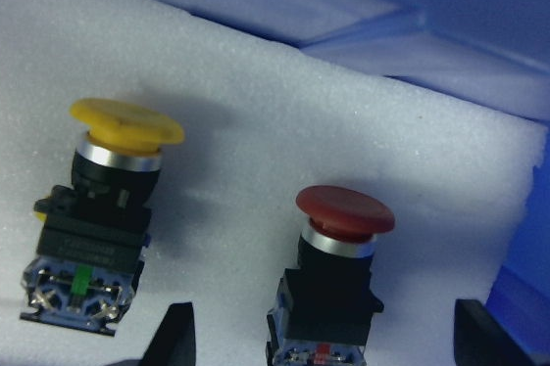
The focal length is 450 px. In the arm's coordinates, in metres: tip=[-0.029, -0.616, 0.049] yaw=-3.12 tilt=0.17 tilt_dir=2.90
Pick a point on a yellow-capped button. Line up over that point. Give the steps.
Yellow-capped button: pixel (123, 126)
Where the gripper would land: (316, 305)
Error right in the image ≈ -0.064 m
Error up in the image ≈ 0.068 m
Image right, in the arm's axes = (cos(yaw), sin(yaw)) = (cos(-3.12), sin(-3.12)) = (-1.000, -0.022)
Image up, in the arm's axes = (-sin(yaw), cos(yaw)) = (0.022, -1.000)
Move = error right * image right + error up * image up = -0.064 * (-1.000, -0.022) + 0.068 * (0.022, -1.000) = (0.065, -0.067) m
New position = tip + move = (-0.029, -0.616) + (0.065, -0.067) = (0.036, -0.683) m
Length of the move = sqrt(0.065^2 + (-0.067)^2) = 0.093 m
Lined up before moving (within 0.02 m)? 0.093 >= 0.02, so no
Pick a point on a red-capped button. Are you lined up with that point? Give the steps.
Red-capped button: pixel (345, 214)
Where the gripper would land: (316, 305)
Error right in the image ≈ 0.012 m
Error up in the image ≈ 0.033 m
Image right, in the arm's axes = (cos(yaw), sin(yaw)) = (cos(-3.12), sin(-3.12)) = (-1.000, -0.022)
Image up, in the arm's axes = (-sin(yaw), cos(yaw)) = (0.022, -1.000)
Move = error right * image right + error up * image up = 0.012 * (-1.000, -0.022) + 0.033 * (0.022, -1.000) = (-0.011, -0.033) m
New position = tip + move = (-0.029, -0.616) + (-0.011, -0.033) = (-0.040, -0.649) m
Length of the move = sqrt((-0.011)^2 + (-0.033)^2) = 0.035 m
Lined up (within 0.02 m)? 0.035 >= 0.02, so no
